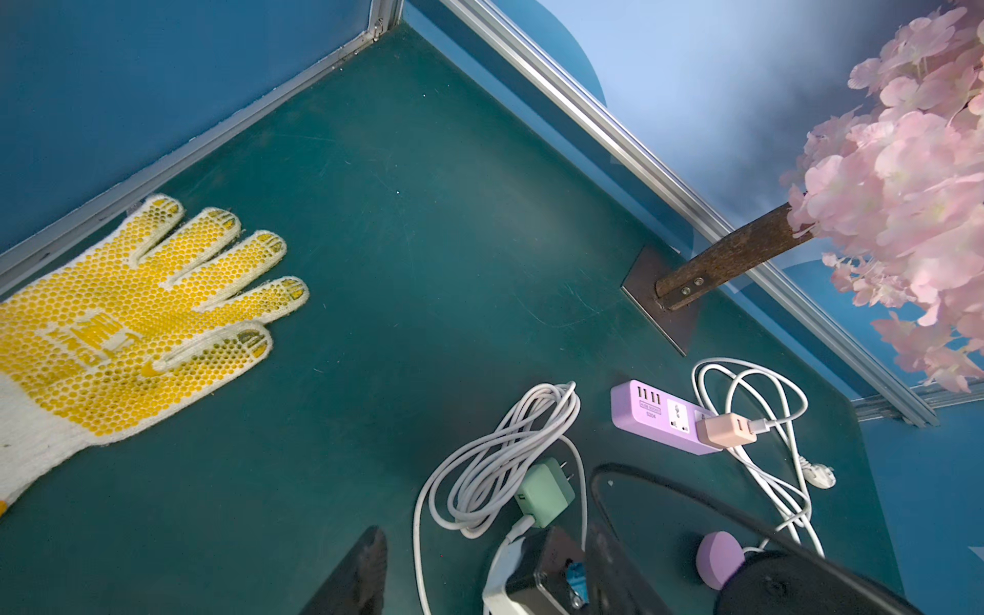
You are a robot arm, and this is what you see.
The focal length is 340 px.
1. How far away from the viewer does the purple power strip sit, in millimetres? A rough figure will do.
393 mm
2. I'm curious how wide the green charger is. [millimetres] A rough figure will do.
48 mm
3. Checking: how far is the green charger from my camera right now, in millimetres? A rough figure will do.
294 mm
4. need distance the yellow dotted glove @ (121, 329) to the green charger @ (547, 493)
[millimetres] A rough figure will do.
330 mm
